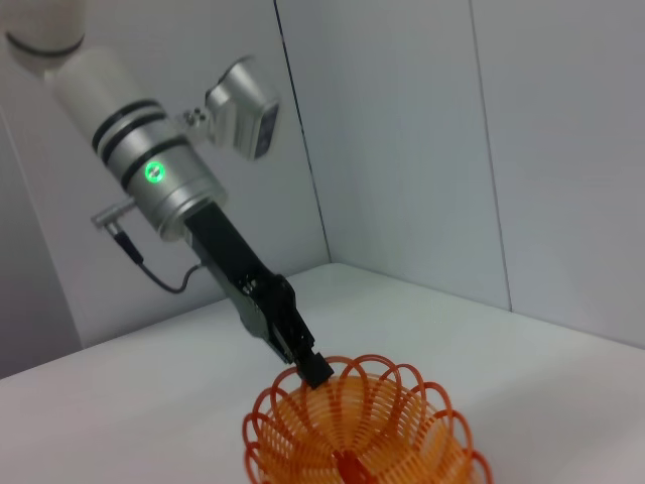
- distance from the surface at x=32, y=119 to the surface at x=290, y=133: 375 millimetres
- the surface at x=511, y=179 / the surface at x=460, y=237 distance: 123 millimetres
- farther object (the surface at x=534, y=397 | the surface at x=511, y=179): The surface at x=511, y=179
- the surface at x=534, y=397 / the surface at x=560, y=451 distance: 77 millimetres
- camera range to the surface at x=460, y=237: 722 millimetres
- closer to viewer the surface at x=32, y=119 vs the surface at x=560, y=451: The surface at x=560, y=451
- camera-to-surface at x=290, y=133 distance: 996 millimetres
